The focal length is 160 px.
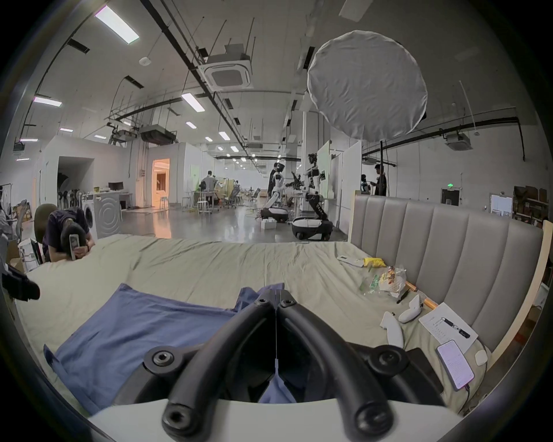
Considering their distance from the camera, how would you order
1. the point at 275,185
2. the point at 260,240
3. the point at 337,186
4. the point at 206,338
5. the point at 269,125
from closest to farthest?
the point at 206,338, the point at 260,240, the point at 337,186, the point at 275,185, the point at 269,125

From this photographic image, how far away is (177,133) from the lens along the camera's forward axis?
19.655 ft

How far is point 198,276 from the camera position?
58.9cm

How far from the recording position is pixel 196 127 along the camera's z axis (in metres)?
6.270

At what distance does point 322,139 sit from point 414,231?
6143 millimetres

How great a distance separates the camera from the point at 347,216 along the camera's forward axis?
3.001 metres

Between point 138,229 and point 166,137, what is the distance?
4.740 meters

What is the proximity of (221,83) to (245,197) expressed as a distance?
4709mm

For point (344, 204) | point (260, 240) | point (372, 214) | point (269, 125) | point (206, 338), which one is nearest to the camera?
point (206, 338)

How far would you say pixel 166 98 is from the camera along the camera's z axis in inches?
148.73

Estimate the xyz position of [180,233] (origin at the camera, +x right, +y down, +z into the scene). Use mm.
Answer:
(-2000, 246, 3015)

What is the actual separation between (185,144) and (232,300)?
25.057 ft

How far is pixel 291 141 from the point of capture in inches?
271.91

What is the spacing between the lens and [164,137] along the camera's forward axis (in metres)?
5.322

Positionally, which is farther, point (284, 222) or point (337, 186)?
point (284, 222)

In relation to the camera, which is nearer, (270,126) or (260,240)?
(260,240)

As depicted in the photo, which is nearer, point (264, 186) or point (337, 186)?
point (337, 186)

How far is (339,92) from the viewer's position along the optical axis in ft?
2.771

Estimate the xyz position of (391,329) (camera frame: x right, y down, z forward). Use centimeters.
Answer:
(30.2, 28.4, 29.7)

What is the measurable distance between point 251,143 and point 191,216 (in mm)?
4616

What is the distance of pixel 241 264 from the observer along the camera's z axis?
747 millimetres

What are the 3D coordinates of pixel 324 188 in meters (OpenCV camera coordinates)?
(1.112, -0.761, 3.651)

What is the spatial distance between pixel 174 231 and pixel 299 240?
2.629 meters
